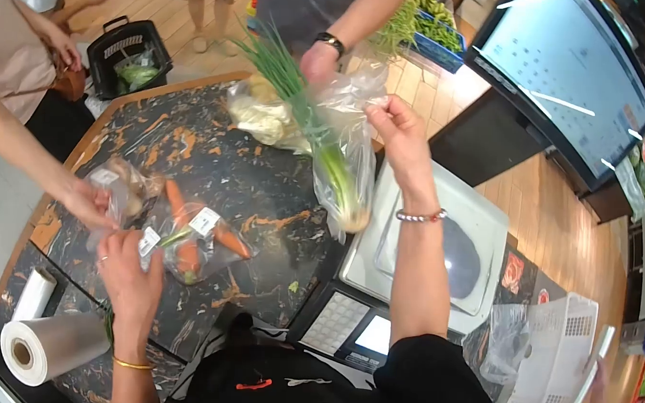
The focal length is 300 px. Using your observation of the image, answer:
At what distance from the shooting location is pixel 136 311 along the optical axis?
11.22 inches

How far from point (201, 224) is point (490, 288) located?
1.935 feet

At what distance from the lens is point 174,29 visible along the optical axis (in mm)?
1627

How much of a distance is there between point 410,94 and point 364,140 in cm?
183.4

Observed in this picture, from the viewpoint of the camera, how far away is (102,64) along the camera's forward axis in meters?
1.091

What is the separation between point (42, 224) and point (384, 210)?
722mm

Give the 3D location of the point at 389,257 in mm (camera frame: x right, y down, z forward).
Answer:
(110, 91, 468)

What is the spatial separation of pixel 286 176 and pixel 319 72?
250mm

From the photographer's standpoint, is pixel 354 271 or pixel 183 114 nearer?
pixel 354 271

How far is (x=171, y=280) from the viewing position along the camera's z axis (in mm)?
498

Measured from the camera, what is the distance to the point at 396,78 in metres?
2.006

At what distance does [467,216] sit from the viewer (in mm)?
556

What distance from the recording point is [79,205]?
0.336 m

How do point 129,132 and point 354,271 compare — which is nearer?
point 354,271

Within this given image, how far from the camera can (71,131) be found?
1.070 meters

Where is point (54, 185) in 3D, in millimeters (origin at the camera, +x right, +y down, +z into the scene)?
(-416, -19, 320)

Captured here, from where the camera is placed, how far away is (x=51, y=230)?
1.423 feet

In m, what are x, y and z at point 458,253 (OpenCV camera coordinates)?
(0.270, 0.104, 0.533)

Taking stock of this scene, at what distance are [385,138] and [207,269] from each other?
40.6cm

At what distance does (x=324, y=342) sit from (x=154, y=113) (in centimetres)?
61.4
